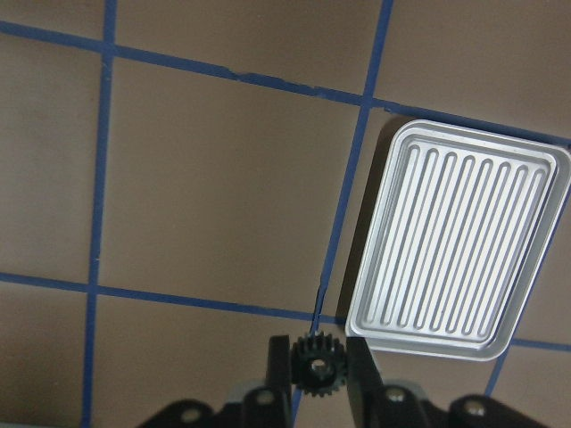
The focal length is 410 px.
Which is more close to camera, the ribbed metal tray located at [455, 259] or the spot at pixel [386, 413]?
the spot at pixel [386, 413]
Range to the spot at pixel [78, 255]? (Unit: inches)
16.7 in
Depth order question: does the spot at pixel [229, 79] come after the spot at pixel [120, 296] going away from the camera? Answer yes or no.
no
